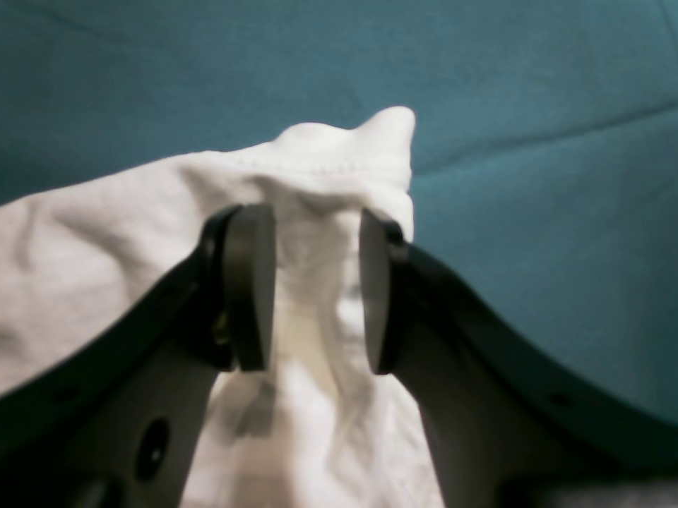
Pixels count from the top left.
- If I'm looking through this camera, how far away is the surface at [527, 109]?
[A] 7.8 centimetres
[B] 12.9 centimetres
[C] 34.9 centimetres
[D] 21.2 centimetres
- D
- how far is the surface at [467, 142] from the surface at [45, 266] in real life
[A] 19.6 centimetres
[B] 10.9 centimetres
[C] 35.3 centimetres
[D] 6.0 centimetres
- A
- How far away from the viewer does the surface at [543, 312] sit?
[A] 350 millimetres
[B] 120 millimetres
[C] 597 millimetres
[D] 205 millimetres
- D
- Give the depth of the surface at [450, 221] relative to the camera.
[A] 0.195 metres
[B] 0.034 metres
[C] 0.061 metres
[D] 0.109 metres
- A
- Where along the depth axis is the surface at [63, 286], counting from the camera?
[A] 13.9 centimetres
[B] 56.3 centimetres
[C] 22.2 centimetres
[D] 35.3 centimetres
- A
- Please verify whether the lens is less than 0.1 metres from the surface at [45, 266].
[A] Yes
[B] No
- B
